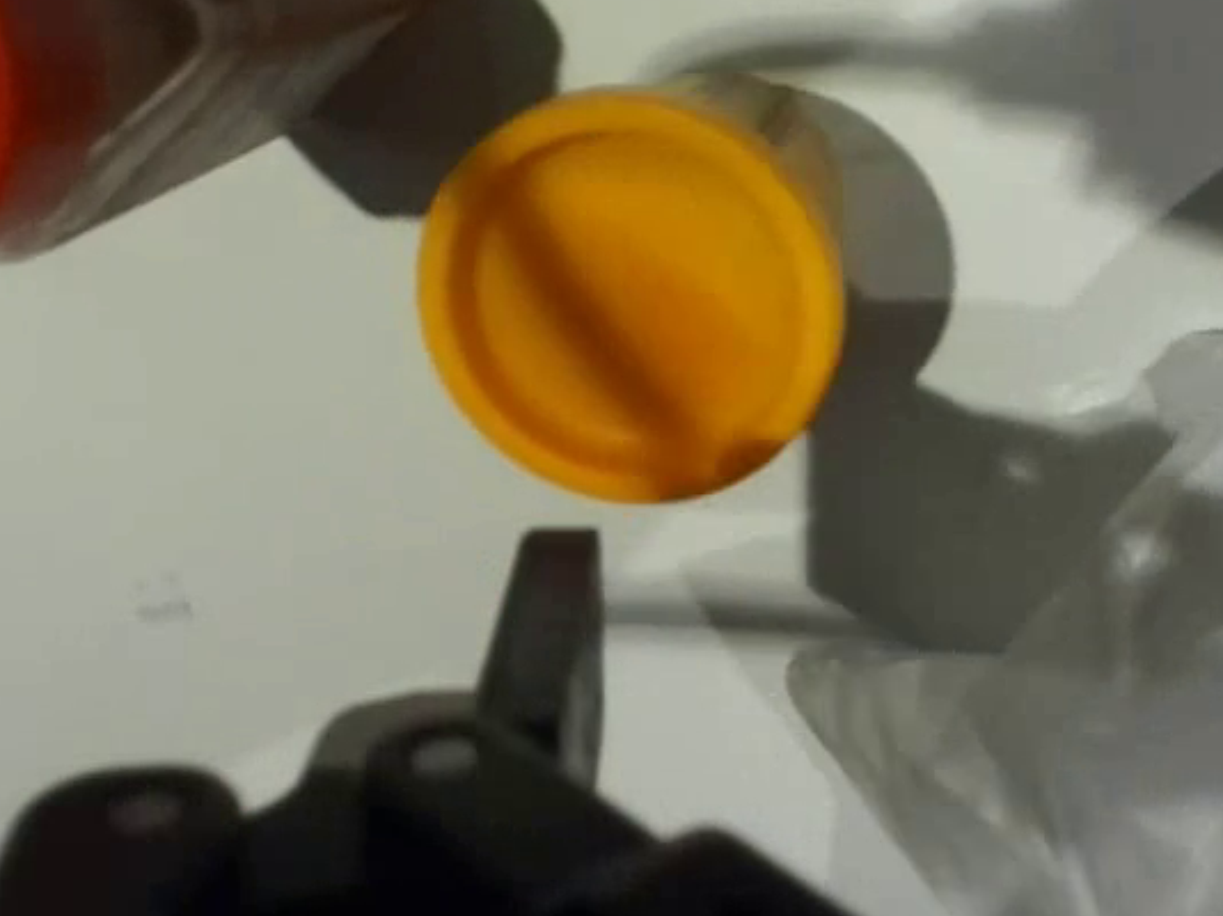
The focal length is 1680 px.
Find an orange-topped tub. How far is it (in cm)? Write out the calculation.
Location: (635, 294)
Opposite edges: (417, 300), (843, 282)
Apparent size = √((843 − 417)² + (300 − 282)²) = 426 px
Physical size ≈ 5.1 cm
Depth = focal length × physical size ÷ apparent size = 1680 × 5.1 ÷ 426 = 20.1 cm
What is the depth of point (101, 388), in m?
0.28
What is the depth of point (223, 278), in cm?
26.9
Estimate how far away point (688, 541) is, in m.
0.27
